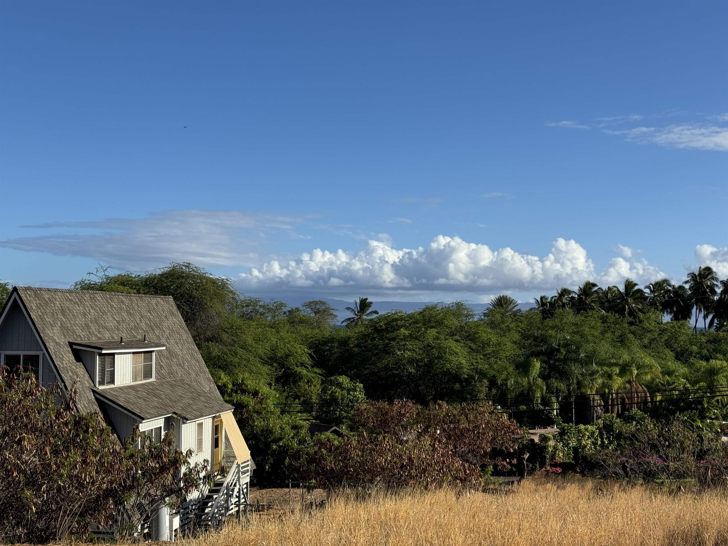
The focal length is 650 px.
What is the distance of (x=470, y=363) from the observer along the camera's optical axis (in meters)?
46.6

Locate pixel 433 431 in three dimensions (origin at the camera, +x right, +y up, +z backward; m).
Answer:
(2.34, -5.34, -21.80)

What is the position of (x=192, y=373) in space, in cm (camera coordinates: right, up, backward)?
(-707, -414, -2675)

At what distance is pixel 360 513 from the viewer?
10.9 meters

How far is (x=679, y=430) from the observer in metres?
24.9

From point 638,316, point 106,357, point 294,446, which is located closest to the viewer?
point 106,357

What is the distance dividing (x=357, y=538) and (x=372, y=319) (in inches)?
1892

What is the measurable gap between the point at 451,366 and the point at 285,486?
610 inches

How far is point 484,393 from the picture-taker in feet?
148

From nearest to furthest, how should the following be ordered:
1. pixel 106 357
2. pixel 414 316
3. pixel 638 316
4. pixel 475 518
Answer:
pixel 475 518
pixel 106 357
pixel 414 316
pixel 638 316

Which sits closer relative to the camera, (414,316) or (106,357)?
(106,357)

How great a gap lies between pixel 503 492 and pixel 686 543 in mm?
8937

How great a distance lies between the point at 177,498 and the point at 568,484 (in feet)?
55.0

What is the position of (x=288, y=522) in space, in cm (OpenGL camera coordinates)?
(-122, -405, -1055)

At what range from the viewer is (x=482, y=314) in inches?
2648

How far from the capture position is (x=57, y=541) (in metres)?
11.2

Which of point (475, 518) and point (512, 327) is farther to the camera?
point (512, 327)

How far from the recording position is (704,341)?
60281mm

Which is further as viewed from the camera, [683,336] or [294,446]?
[683,336]

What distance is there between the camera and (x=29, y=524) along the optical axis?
11312mm

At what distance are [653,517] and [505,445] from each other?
12.5 meters

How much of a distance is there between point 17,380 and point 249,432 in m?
23.5

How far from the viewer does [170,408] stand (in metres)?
21.8
